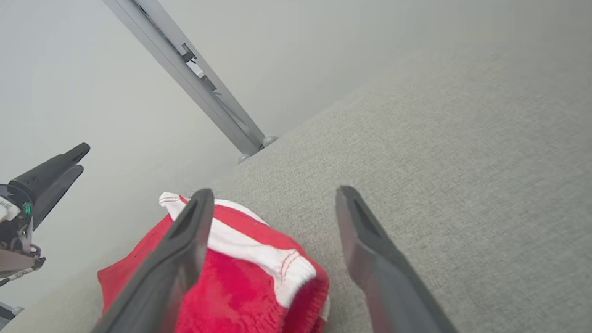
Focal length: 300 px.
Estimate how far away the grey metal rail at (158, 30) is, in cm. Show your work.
Physical size ~ 7.3 cm
Opposite edges: (142, 44), (171, 19)
Size in the image = sqrt((171 - 142)**2 + (44 - 19)**2) = 38 px
Depth = focal length * physical size / size in the image = 300 * 7.3 / 38 = 57.6 cm
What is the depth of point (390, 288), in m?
0.07
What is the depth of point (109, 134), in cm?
65.6
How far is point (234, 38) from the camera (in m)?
0.57
